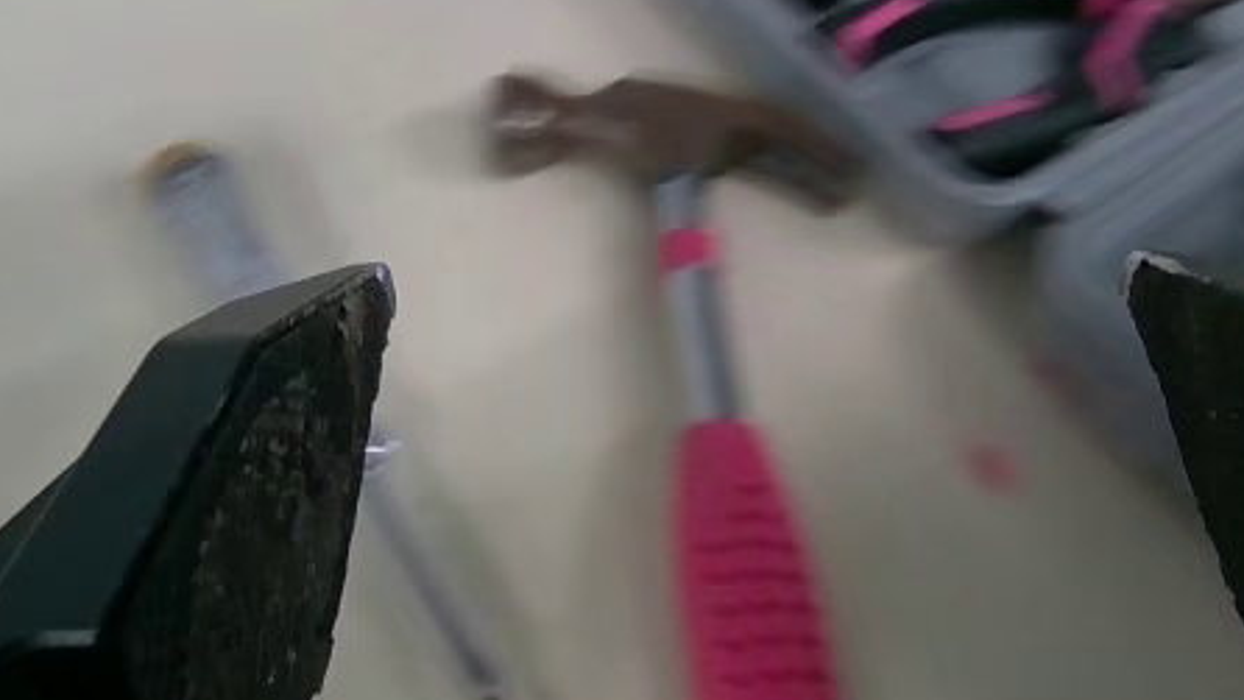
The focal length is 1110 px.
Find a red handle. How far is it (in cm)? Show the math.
Position in the image: (760, 656)
Opposite edges: (690, 653), (822, 630)
Apparent span = sqrt((822 - 690)**2 + (653 - 630)**2) = 134 px
Actual span ~ 1.7 cm
Depth = focal length * actual span / apparent span = 1110 * 1.7 / 134 = 14.1 cm
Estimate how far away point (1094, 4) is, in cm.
25.1
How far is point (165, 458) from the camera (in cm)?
6.4
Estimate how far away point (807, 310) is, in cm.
19.0
